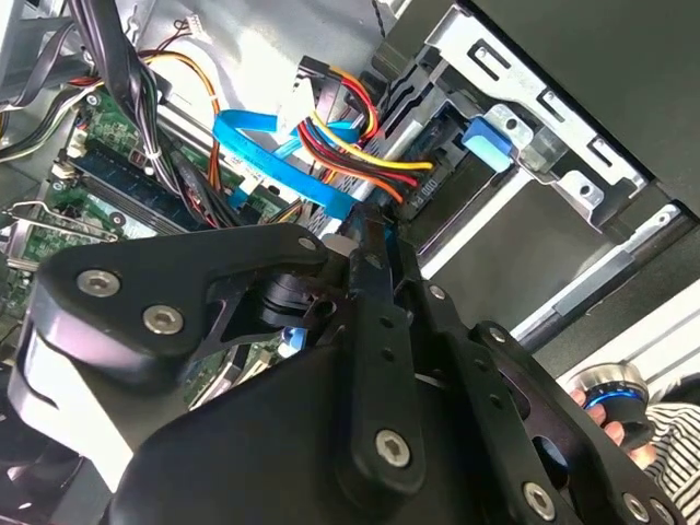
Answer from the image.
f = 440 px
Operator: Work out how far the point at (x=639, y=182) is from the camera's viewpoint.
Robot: Approximately 13.3 cm.
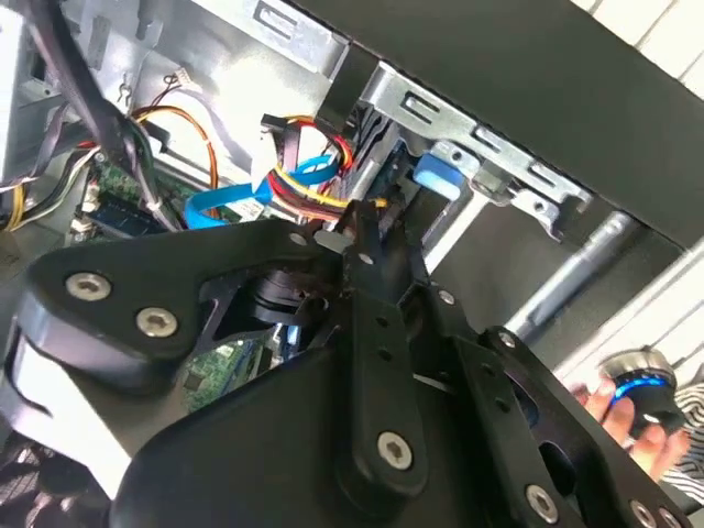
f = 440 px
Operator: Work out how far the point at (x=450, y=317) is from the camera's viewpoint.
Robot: Approximately 11.6 cm.
